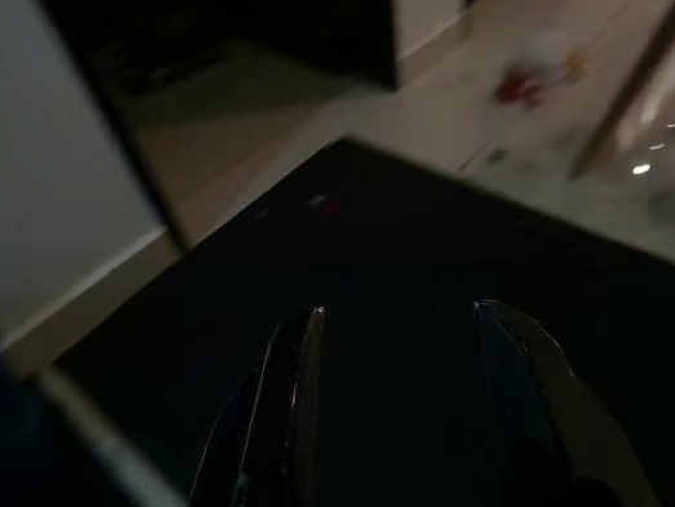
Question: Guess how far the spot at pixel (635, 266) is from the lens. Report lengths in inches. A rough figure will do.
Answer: Maybe 37 inches.

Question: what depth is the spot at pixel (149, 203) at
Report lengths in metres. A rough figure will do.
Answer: Roughly 1.03 metres from the viewpoint.

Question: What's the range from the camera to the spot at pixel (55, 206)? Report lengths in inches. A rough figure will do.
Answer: 35 inches, roughly.

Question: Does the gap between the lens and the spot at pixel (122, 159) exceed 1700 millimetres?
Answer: No.

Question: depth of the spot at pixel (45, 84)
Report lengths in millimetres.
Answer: Roughly 834 millimetres.

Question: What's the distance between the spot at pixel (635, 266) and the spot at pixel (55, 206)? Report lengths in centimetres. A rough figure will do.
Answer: 103 centimetres or so.

